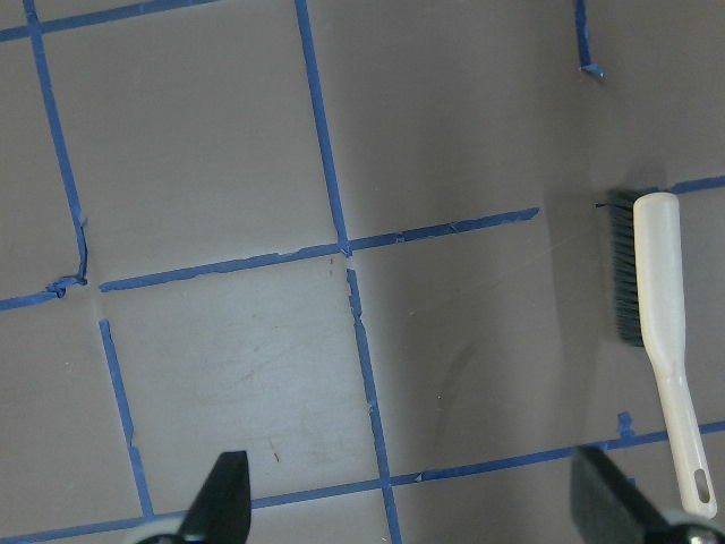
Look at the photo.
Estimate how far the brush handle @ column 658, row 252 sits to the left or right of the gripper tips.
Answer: right by 24.2 centimeters
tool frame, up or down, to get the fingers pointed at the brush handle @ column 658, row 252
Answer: up
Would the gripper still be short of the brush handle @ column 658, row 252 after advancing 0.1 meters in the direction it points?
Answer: yes
